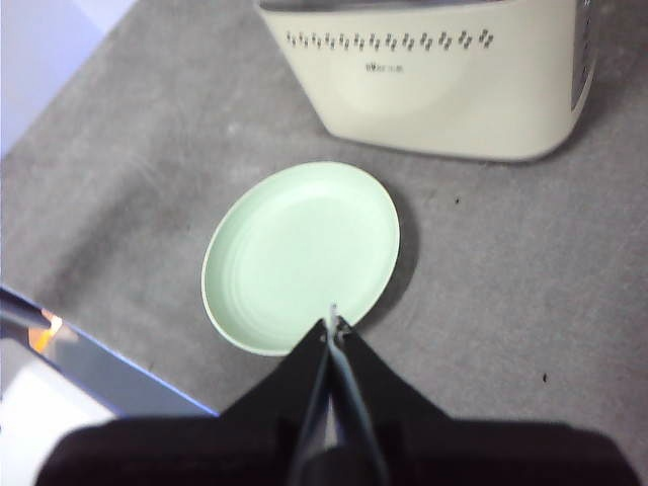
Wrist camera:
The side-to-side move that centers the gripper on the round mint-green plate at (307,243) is 0.023 meters left.
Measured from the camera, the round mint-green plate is 0.441 meters away.
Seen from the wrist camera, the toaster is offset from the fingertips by 0.095 meters right.
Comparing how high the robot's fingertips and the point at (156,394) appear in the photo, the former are higher.
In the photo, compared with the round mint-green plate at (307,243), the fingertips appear lower.
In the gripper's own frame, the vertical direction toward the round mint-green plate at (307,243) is down.
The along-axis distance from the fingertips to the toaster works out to 0.231 meters.
